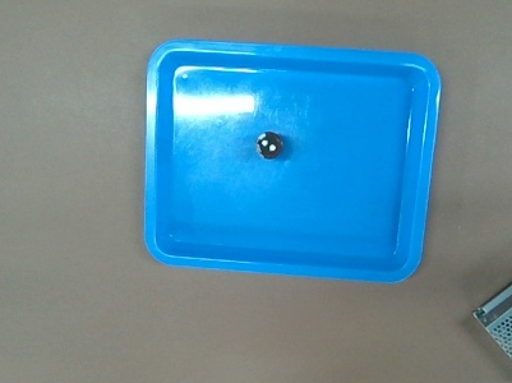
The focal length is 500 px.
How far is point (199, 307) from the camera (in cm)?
63.9
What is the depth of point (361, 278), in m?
0.60
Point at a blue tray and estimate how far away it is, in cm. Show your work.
Position in the image: (326, 201)
Opposite edges: (146, 148), (431, 170)
Apparent size = sqrt((431 - 146)^2 + (170 - 148)^2) = 286 px
Actual size: about 33.3 cm
Depth = focal length * actual size / apparent size = 500 * 33.3 / 286 = 58.2 cm
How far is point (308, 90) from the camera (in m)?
0.58
